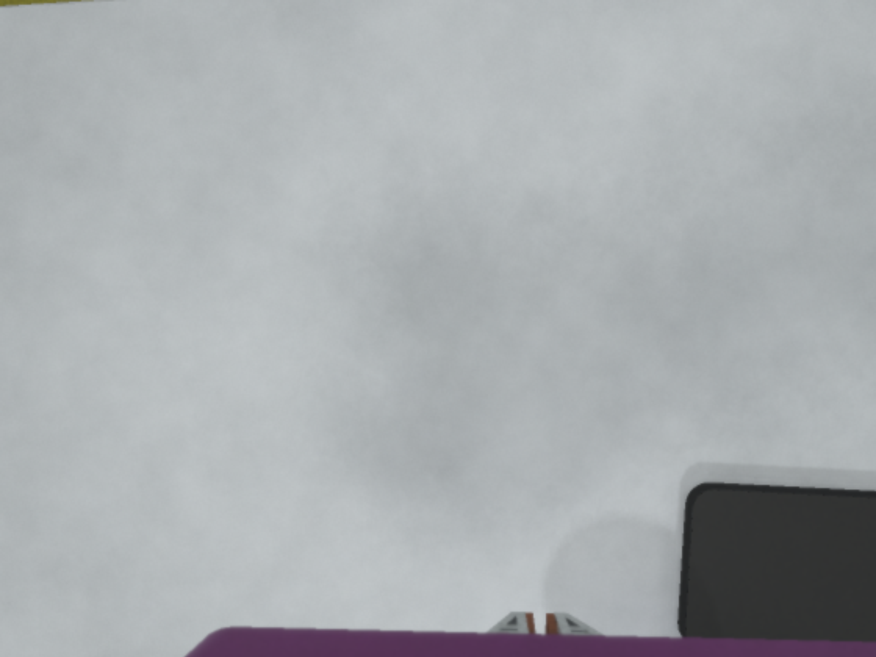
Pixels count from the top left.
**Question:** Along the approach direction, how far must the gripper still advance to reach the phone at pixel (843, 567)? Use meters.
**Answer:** Around 0.150 meters forward.

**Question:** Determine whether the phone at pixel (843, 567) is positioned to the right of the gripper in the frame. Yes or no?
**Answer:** yes

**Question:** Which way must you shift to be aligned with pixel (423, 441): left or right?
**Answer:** Looks like left.

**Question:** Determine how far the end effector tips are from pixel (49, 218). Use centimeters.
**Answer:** roughly 30.0 centimeters

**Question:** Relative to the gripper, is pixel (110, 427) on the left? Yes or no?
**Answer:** yes

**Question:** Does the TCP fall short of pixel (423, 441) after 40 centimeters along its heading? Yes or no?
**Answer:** no

